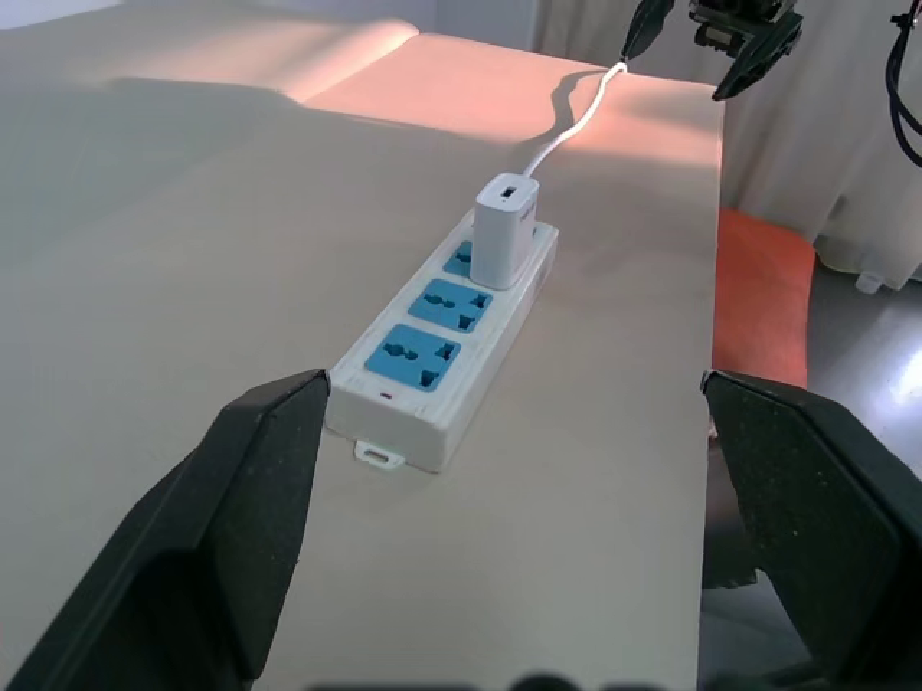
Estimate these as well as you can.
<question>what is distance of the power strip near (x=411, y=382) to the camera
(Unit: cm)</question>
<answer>Approx. 25.1 cm</answer>
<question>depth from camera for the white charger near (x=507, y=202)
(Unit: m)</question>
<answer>Approx. 0.279 m</answer>
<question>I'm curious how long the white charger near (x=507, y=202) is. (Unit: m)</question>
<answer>Approx. 0.059 m</answer>
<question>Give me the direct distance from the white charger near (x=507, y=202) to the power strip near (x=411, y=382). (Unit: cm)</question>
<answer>Approx. 10.1 cm</answer>
